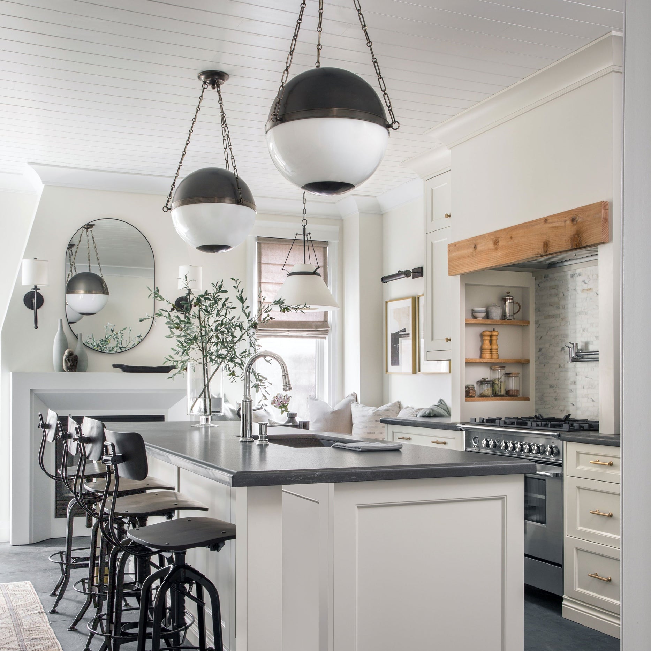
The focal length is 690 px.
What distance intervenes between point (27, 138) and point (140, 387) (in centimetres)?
209

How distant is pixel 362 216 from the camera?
6.66m

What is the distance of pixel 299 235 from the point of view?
22.4 ft

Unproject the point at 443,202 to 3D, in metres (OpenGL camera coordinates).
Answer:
(0.86, 0.90, -5.01)

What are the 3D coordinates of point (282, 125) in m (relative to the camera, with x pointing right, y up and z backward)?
(-0.13, 0.59, -2.03)

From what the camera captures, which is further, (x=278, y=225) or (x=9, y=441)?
(x=278, y=225)

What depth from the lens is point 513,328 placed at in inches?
182

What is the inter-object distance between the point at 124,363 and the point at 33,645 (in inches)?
113

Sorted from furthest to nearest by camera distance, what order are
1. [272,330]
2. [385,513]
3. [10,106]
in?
[272,330], [10,106], [385,513]

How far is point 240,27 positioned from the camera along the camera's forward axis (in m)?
3.21

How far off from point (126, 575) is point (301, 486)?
8.47 ft

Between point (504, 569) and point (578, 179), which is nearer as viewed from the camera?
point (504, 569)

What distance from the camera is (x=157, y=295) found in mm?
3513

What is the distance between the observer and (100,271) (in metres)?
5.73

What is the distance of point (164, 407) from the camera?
585 cm

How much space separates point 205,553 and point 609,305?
7.34 ft

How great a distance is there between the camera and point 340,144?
78.6 inches

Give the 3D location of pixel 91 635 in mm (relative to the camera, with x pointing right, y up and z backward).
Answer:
(-1027, -1359, -3019)

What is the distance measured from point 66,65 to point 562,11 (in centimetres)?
248

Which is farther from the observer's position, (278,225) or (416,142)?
(278,225)

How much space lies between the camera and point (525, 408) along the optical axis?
4556 mm

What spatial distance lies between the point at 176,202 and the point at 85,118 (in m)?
1.65

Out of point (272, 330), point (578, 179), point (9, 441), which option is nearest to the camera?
point (578, 179)
